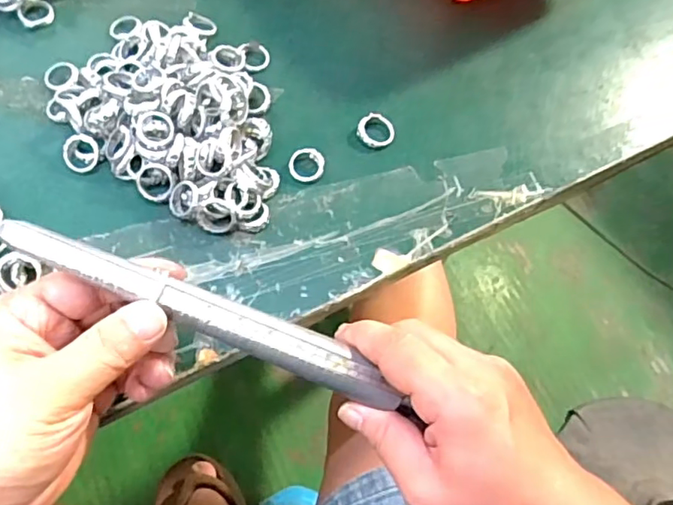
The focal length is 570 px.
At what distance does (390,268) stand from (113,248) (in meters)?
0.154

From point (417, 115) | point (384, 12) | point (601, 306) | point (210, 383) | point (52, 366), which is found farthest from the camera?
point (601, 306)

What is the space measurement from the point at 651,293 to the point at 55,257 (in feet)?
3.831

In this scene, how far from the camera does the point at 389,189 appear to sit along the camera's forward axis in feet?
1.125

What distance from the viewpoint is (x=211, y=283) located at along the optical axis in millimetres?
305

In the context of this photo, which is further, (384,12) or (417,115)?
(384,12)

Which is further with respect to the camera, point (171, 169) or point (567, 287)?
point (567, 287)

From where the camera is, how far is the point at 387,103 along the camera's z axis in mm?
372

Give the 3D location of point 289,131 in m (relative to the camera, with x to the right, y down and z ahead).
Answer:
(-0.029, -0.076, 0.354)

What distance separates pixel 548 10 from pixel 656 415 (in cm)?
87.0

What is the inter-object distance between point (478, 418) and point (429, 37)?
0.903ft

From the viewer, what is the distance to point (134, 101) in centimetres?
33.0

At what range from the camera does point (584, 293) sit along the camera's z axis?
3.718 feet

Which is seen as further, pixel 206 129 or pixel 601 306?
pixel 601 306

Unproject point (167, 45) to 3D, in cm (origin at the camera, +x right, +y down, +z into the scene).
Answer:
(-10.3, -12.6, 34.3)

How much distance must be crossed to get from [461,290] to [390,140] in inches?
31.19

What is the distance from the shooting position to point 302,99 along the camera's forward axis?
368 mm

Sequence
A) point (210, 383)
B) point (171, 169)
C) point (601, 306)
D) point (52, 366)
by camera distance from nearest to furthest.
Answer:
point (52, 366), point (171, 169), point (210, 383), point (601, 306)

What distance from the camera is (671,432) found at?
40.17 inches

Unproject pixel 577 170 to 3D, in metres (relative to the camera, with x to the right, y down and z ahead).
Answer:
(0.149, -0.050, 0.361)

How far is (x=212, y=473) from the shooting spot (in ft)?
2.438

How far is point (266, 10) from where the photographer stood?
0.399m

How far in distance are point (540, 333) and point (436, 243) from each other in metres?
0.858
